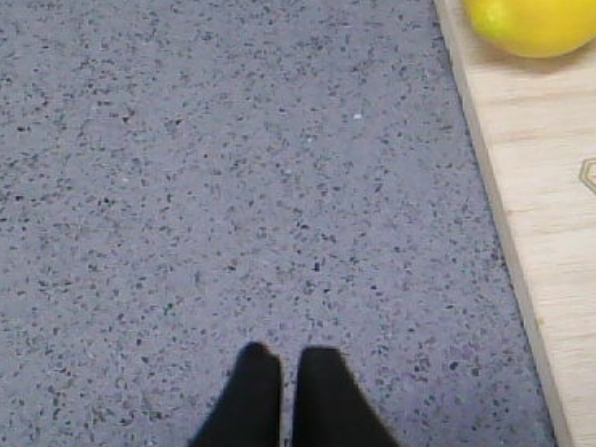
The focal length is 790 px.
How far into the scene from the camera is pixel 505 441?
27.7 cm

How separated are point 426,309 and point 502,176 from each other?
0.193ft

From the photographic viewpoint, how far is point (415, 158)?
0.329 metres

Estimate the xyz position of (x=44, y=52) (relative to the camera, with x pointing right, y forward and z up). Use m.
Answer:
(-0.115, 0.356, 0.078)

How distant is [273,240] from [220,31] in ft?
0.361

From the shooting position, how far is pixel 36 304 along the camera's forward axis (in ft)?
0.990

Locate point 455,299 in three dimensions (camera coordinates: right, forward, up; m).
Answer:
(0.059, 0.301, -0.029)

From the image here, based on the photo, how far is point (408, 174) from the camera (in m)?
0.325

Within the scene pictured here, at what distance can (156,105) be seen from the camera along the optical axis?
1.124ft

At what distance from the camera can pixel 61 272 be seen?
308 millimetres

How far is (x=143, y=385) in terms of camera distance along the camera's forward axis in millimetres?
288

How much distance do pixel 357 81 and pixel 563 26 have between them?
91mm

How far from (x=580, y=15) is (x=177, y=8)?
18.0 cm

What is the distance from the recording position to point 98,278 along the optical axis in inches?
12.06

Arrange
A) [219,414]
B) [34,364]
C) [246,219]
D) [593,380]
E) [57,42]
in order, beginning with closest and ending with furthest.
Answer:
[219,414]
[593,380]
[34,364]
[246,219]
[57,42]

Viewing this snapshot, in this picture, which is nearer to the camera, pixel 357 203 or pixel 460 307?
pixel 460 307

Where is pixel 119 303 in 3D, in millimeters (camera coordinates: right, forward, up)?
(-68, 302, -30)

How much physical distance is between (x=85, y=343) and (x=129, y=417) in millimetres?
33

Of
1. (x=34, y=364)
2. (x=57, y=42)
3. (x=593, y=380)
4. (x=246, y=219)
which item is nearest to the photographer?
(x=593, y=380)

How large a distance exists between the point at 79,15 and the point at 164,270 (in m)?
0.140

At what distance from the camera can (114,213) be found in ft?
1.047

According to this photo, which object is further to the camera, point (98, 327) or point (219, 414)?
point (98, 327)
